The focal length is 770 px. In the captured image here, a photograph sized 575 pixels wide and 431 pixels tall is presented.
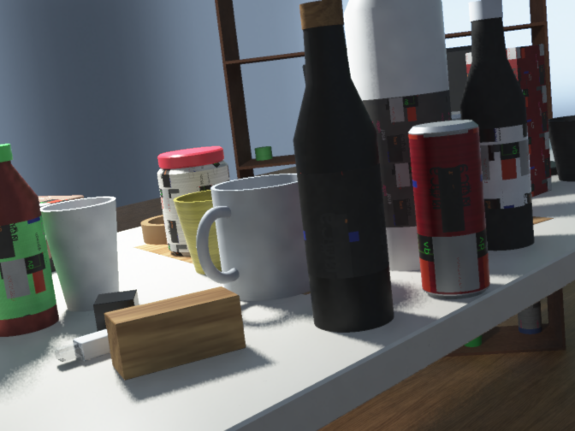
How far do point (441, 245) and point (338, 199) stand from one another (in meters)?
0.10

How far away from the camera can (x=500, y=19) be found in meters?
0.71

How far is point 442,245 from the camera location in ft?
1.93

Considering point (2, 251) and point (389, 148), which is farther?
point (389, 148)

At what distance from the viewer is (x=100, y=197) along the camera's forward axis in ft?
2.36

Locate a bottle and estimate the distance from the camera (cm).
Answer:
(499, 131), 70.7 cm

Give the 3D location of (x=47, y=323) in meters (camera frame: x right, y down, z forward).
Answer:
(-0.202, 0.091, 0.649)

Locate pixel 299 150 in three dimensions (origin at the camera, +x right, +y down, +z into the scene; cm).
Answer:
(0.9, -4.6, 54.1)

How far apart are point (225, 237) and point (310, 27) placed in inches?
8.18

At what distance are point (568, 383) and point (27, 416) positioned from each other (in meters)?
1.66

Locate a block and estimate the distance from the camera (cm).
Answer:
(174, 331), 51.7 cm

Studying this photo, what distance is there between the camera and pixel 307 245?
1.827ft

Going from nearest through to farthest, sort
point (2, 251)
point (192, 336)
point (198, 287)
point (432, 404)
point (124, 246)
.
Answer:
point (192, 336) → point (2, 251) → point (198, 287) → point (124, 246) → point (432, 404)

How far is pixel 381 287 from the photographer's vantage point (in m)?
0.55

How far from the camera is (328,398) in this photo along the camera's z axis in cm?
47.1

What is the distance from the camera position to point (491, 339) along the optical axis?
7.190 feet

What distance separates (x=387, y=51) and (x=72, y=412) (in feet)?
1.28

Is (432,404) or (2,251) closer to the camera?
(2,251)

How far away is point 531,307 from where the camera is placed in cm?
218.6
